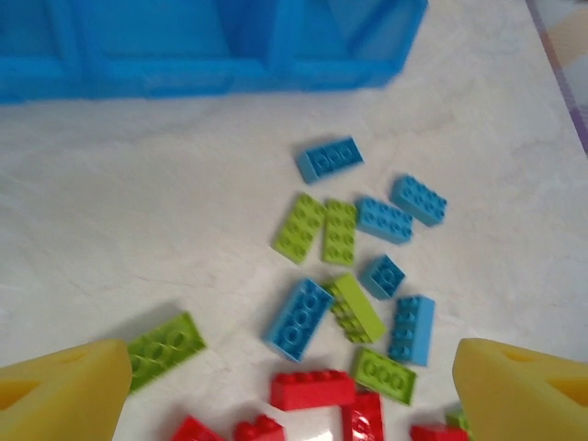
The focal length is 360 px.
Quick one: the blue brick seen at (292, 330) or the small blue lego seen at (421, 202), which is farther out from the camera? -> small blue lego
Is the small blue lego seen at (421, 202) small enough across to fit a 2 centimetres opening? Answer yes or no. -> no
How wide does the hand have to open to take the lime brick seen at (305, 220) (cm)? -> 3.1
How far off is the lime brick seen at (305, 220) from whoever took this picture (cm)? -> 34.3
